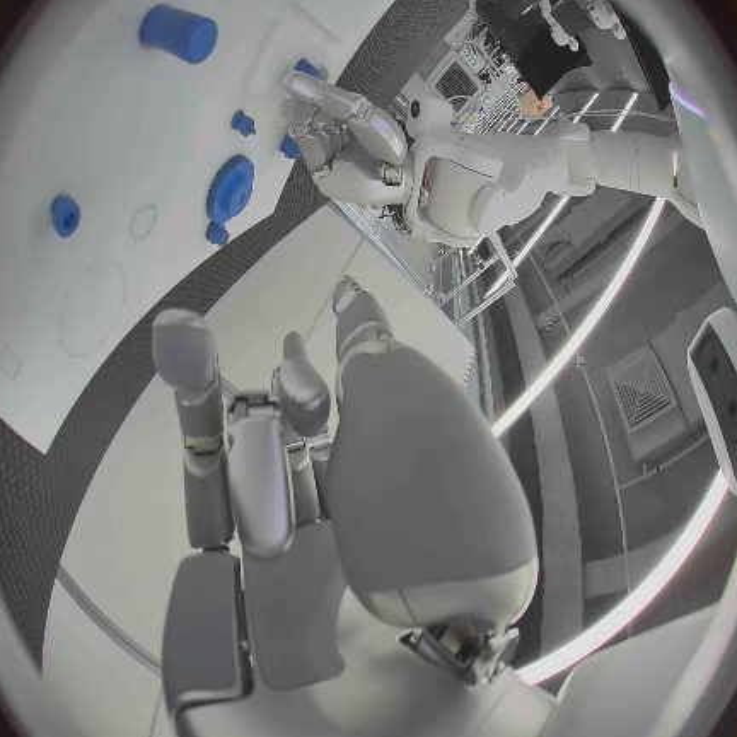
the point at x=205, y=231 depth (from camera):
0.198m.
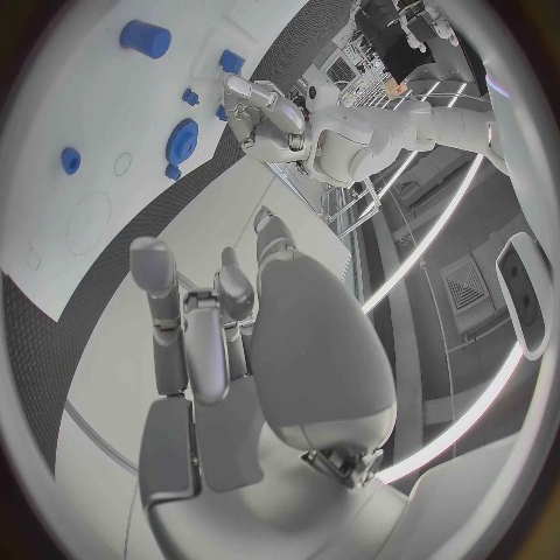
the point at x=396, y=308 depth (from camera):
2.212m.
